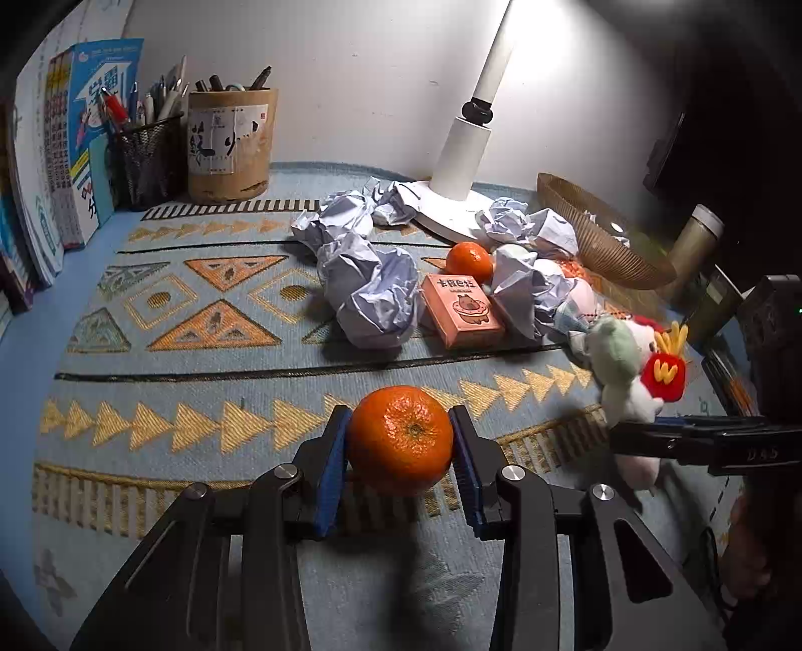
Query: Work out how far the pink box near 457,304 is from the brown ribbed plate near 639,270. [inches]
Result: 10.8 in
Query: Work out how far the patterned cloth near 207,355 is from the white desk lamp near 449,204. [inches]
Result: 11.7 in
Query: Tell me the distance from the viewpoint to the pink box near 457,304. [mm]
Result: 201 mm
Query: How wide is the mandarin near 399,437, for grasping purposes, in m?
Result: 0.036 m
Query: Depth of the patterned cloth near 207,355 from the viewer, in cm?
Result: 15.1 cm
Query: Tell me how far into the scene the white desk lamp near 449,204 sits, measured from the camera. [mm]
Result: 334 mm
